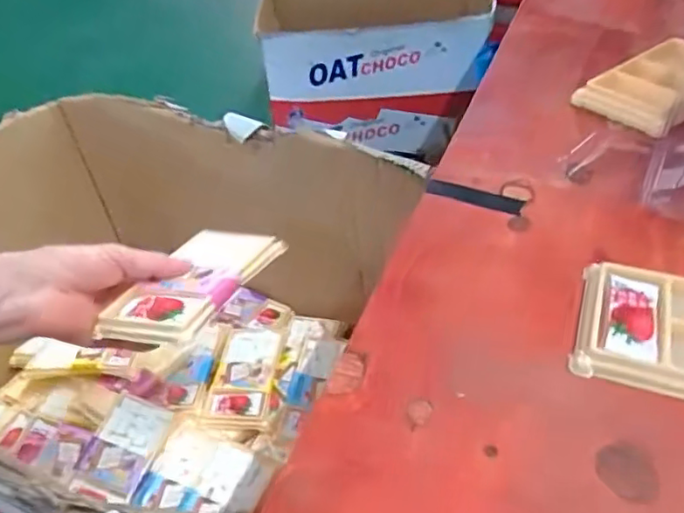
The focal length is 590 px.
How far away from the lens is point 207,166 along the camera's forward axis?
71.8 cm

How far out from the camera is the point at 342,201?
2.157ft

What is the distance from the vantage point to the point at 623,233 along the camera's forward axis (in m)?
0.372

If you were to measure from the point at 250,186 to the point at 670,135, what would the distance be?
1.459ft

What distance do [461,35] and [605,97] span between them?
3.202 ft

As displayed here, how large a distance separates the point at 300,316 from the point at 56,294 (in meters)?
0.441

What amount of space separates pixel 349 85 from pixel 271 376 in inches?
38.31

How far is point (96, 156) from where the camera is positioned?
754 millimetres

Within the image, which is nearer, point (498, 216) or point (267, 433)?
point (498, 216)

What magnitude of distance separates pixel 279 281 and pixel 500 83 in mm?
373

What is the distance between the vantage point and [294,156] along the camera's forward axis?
0.651 m

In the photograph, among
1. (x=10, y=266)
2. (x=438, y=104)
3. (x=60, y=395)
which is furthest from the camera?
(x=438, y=104)

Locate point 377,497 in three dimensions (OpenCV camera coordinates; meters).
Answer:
(0.016, 0.106, 0.254)

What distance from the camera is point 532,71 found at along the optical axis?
55.1 centimetres

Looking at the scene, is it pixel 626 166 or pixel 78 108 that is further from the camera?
pixel 78 108

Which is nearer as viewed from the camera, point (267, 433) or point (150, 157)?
point (267, 433)

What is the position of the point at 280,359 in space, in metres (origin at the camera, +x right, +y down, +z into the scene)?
(-0.074, 0.124, 0.702)

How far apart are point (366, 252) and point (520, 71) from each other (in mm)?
257

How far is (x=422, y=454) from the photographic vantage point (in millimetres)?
268

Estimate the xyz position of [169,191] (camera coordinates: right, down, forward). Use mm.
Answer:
(-220, -82, 753)

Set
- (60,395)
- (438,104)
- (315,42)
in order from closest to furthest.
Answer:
(60,395)
(315,42)
(438,104)

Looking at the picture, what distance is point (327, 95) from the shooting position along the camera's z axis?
4.924 ft

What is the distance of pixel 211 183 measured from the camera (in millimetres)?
727
